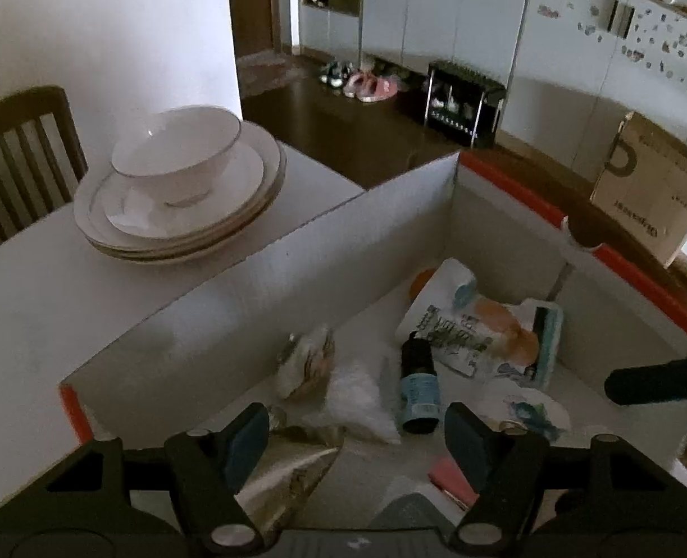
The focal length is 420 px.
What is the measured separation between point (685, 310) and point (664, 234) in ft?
4.915

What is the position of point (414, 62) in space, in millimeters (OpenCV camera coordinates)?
(368, -1176, 2034)

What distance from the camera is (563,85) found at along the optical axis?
1458mm

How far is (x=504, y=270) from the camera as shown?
0.955ft

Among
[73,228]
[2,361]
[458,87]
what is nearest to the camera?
[2,361]

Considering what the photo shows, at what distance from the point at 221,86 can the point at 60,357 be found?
104.7cm

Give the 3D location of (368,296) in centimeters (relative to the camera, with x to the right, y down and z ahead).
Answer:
(1.8, 1.2, 30.4)

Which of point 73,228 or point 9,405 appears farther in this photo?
point 73,228

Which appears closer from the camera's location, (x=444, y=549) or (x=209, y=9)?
(x=444, y=549)

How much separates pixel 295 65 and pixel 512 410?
2.819 m

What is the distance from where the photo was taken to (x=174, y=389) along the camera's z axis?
0.699 feet

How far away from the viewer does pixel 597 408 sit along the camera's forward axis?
25.6cm

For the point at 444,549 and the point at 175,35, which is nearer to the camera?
the point at 444,549

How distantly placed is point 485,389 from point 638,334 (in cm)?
10.8

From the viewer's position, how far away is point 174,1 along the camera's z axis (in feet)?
2.754

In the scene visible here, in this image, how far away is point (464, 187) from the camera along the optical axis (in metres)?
0.283

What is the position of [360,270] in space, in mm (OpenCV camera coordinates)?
(11, -5, 278)

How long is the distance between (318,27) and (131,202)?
2.625m

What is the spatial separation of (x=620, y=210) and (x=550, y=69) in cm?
65.8

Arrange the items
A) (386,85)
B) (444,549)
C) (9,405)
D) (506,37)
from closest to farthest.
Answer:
(444,549) < (9,405) < (506,37) < (386,85)

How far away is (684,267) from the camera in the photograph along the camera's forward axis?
137.5 centimetres

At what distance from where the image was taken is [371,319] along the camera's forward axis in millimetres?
309

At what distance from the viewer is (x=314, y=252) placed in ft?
0.770
